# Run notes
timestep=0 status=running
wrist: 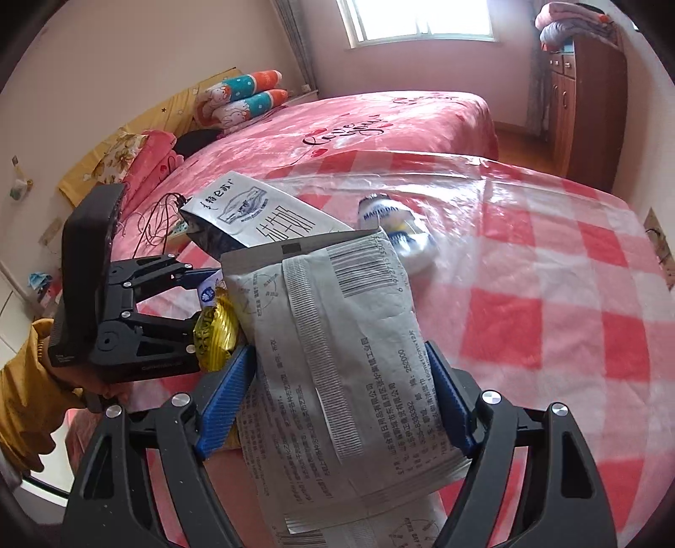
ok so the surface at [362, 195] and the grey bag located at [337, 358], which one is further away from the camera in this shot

the surface at [362, 195]

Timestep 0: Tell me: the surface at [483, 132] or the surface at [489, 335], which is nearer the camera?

the surface at [489, 335]

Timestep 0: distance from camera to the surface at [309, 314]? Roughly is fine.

4 inches

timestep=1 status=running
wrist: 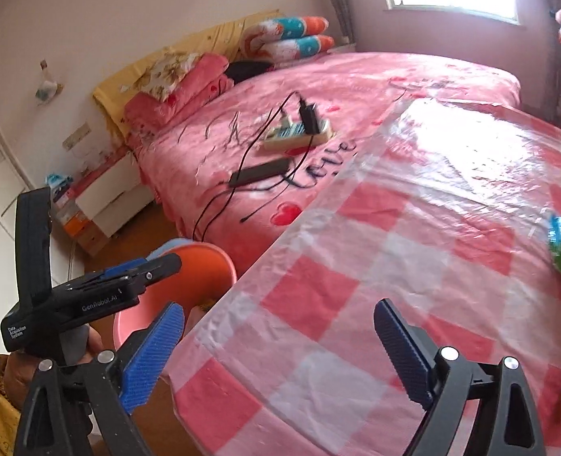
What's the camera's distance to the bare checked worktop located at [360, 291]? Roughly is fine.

7 inches

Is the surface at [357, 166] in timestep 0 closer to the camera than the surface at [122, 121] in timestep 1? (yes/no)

yes

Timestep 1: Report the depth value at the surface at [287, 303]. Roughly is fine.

7 inches

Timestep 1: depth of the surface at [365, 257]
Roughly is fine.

7 inches

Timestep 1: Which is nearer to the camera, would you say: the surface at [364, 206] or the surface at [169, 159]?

the surface at [364, 206]

